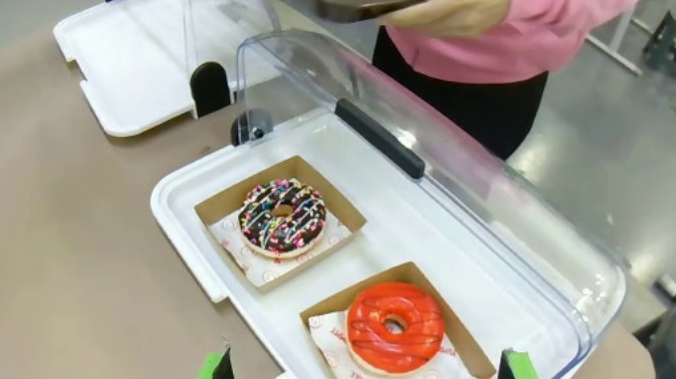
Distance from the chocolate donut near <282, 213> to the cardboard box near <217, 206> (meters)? 0.078
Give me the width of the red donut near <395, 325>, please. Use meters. 0.089
